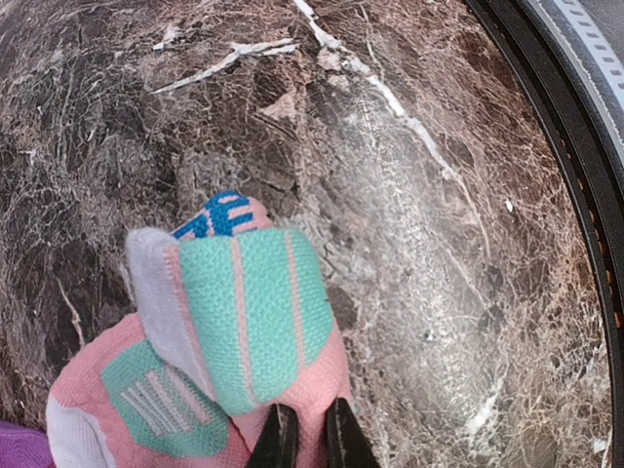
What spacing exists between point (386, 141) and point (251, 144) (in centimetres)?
5.6

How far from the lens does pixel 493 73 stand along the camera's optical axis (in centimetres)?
14.0

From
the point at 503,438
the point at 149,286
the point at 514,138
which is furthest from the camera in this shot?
the point at 514,138

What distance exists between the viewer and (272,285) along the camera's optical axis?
78 millimetres

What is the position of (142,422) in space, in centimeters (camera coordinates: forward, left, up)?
(9.3, 5.5, -6.4)

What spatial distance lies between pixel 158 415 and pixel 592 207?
215 millimetres

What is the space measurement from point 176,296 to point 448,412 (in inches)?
4.35

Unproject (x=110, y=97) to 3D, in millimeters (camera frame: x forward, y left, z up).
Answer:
(137, 96, 69)

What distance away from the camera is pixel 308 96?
13.6 centimetres

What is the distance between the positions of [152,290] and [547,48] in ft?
0.789

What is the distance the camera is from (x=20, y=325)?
0.117m

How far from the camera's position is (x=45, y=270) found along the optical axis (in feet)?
0.399

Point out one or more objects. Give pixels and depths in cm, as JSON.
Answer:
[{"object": "salmon-pink sock", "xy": [244, 322], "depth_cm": 7.6}]

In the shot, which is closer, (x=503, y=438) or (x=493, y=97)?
(x=503, y=438)

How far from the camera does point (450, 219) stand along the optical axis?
126 mm

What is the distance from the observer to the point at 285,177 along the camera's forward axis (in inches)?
5.08

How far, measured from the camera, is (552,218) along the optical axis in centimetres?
12.6

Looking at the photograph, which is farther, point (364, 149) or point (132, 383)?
point (364, 149)
